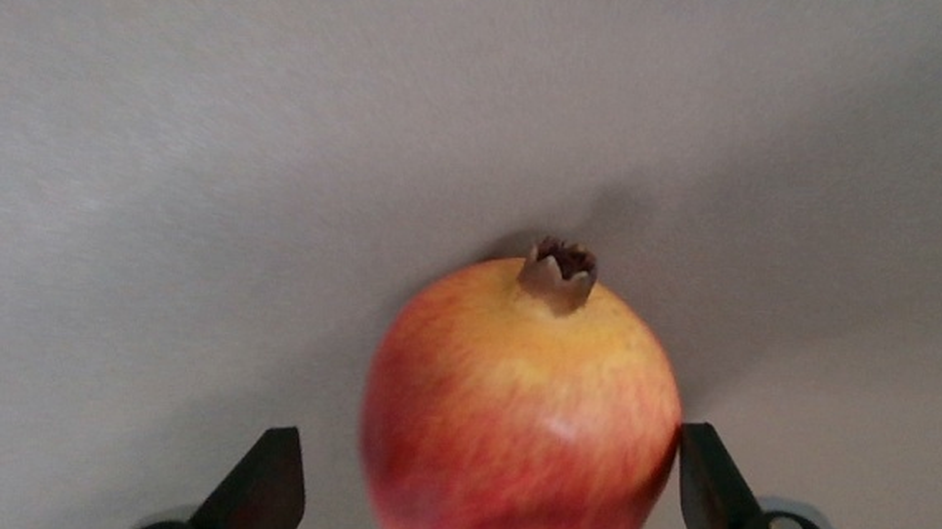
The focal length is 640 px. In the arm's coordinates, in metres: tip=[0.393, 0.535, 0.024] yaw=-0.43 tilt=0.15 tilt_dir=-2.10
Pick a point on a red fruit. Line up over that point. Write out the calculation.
Red fruit: at (519, 430)
Where the gripper would land: (490, 435)
Error right in the picture ≈ 0.009 m
Error up in the picture ≈ 0.026 m
Picture right, in the arm's axes = (cos(yaw), sin(yaw)) = (cos(-0.43), sin(-0.43)) = (0.909, -0.417)
Picture up, in the arm's axes = (-sin(yaw), cos(yaw)) = (0.417, 0.909)
Move = error right · picture right + error up · picture up = 0.009 · (0.909, -0.417) + 0.026 · (0.417, 0.909) = (0.019, 0.020) m
Goal = tip + move = (0.393, 0.535) + (0.019, 0.020) = (0.412, 0.555) m
Distance to move = √(0.019² + 0.020²) = 0.028 m
Lined up before moving (within 0.02 m)? 0.028 ≥ 0.02, so no
